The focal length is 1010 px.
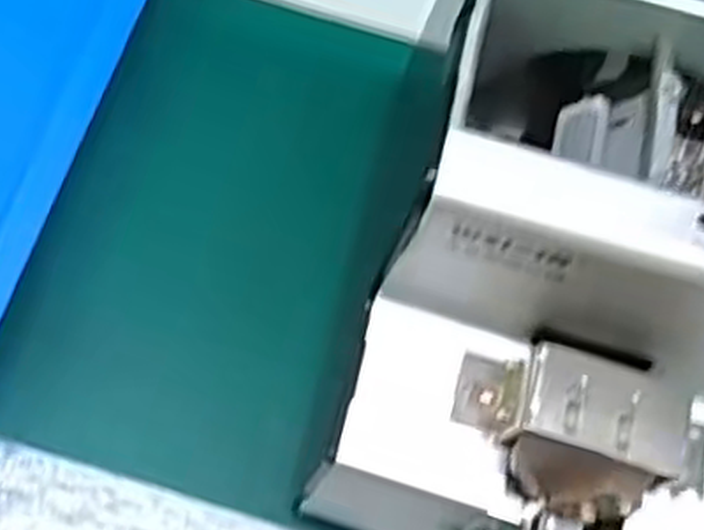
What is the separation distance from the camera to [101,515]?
1.148 ft

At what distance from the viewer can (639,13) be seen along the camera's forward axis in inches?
13.00

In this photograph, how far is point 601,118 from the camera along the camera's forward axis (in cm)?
32.9

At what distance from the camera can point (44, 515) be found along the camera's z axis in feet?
1.137

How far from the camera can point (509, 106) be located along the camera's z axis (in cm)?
39.0

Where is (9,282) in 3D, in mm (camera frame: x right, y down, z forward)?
(-121, 7, 345)

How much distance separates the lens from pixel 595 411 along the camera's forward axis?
0.296m

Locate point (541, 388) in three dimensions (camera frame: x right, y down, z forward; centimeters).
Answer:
(5.1, 3.3, 29.6)

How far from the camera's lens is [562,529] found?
1.034 ft

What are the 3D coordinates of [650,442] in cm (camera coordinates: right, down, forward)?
(7.9, 4.8, 29.8)

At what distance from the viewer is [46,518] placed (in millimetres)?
346

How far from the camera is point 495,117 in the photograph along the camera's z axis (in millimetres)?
391
